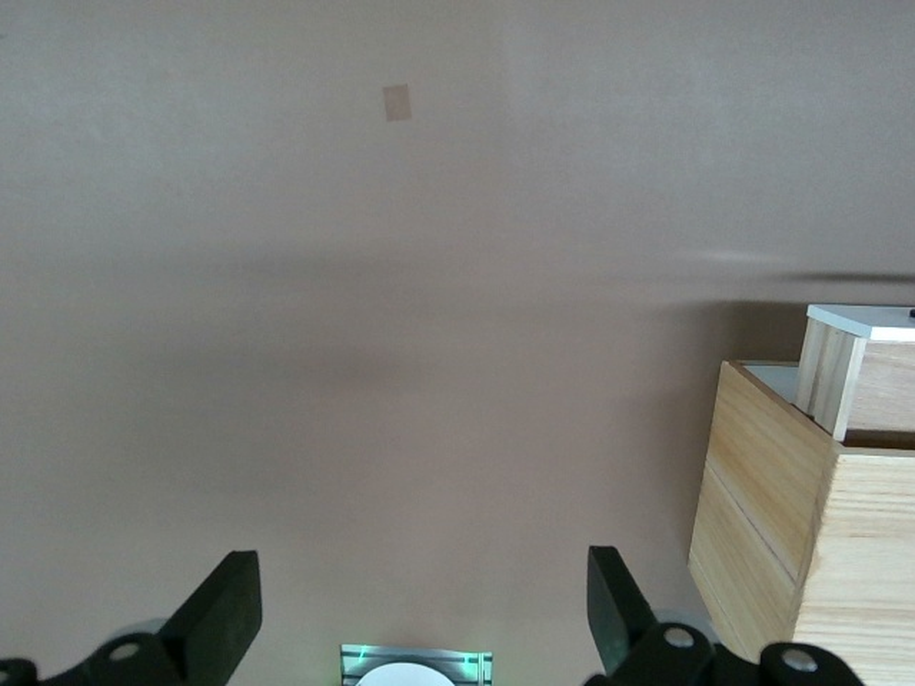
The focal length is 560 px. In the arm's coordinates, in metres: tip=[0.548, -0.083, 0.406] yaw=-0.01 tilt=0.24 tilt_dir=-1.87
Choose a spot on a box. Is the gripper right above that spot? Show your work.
Box: pixel (772, 499)
Going straight down, the gripper lands at: (479, 283)
Gap right in the image: about 0.246 m
Gap up in the image: about -0.152 m
Image right, in the arm's axes = (cos(yaw), sin(yaw)) = (cos(-0.01), sin(-0.01)) = (1.000, -0.010)
Image up, in the arm's axes = (-sin(yaw), cos(yaw)) = (0.010, 1.000)
Move = gap right * image right + gap up * image up = 0.246 * (1.000, -0.010) + (-0.152) * (0.010, 1.000) = (0.244, -0.154) m
Goal = tip + move = (0.548, -0.083) + (0.244, -0.154) = (0.792, -0.237) m
Distance to move = sqrt(0.244^2 + (-0.154)^2) = 0.289 m
Lined up (within 0.02 m)? 0.289 >= 0.02, so no
